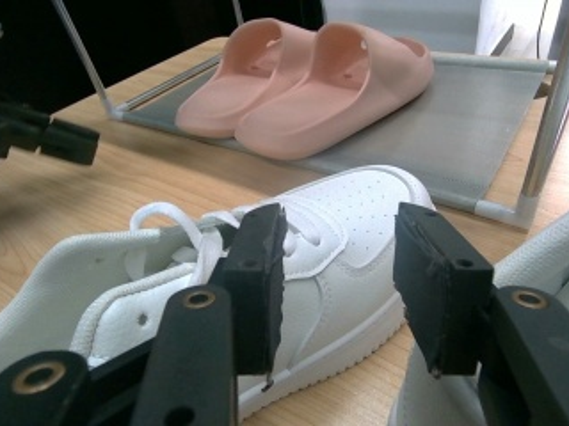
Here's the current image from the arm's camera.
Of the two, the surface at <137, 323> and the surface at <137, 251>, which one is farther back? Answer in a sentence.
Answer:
Of the surface at <137, 323> and the surface at <137, 251>, the one sitting further away is the surface at <137, 251>.
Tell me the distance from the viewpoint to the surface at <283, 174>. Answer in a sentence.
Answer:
From where the picture was taken, the surface at <283, 174> is about 0.341m away.
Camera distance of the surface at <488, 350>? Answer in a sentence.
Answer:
The surface at <488, 350> sits 0.069m from the camera.
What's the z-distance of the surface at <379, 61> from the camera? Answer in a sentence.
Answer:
The camera is separated from the surface at <379, 61> by 0.349m.
